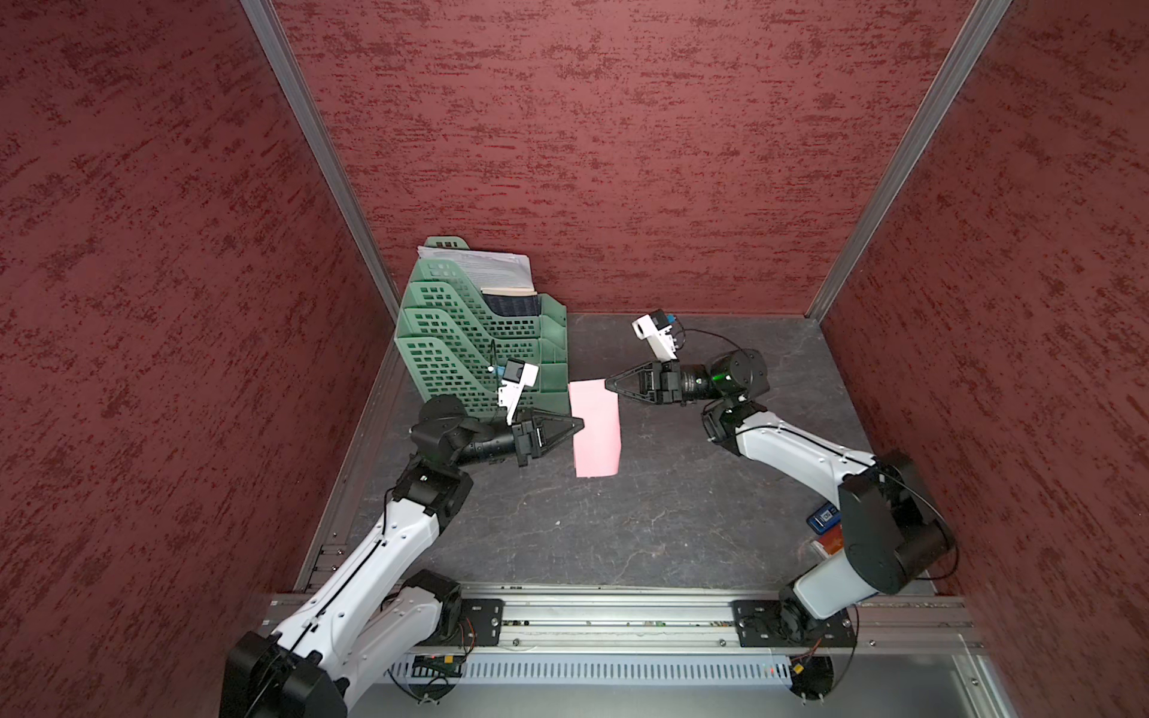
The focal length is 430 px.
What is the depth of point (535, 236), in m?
1.06
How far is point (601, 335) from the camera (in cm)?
119.3
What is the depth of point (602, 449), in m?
0.66
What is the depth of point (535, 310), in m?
1.09
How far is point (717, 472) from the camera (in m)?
0.94
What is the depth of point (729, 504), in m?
0.90
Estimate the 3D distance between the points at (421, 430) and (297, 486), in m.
0.49
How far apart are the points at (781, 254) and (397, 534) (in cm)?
104.9
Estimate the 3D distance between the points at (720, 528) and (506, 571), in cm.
42.4
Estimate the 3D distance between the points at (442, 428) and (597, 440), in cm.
23.5
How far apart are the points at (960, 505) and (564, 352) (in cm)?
84.5
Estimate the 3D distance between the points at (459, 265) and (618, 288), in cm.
43.7
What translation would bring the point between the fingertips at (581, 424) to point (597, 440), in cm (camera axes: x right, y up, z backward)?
2.4, -2.6, -1.4
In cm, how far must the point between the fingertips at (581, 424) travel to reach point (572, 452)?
4.8
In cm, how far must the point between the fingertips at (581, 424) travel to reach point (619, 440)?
6.3
